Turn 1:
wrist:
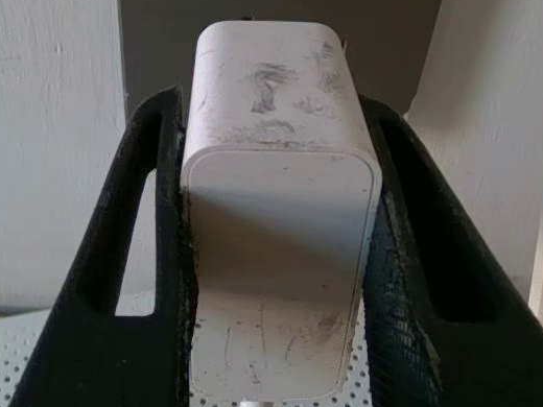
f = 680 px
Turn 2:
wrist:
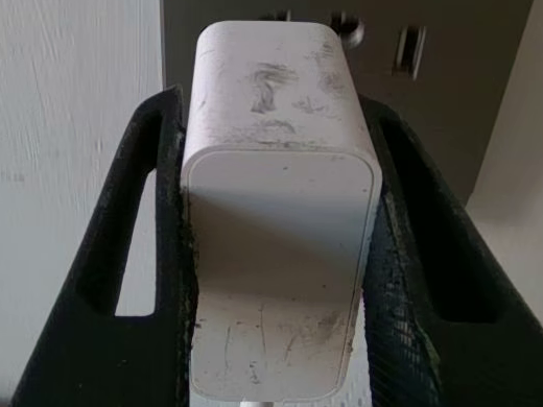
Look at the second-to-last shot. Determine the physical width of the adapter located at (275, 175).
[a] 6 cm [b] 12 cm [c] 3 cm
[c]
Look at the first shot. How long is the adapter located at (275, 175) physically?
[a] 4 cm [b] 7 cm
[b]
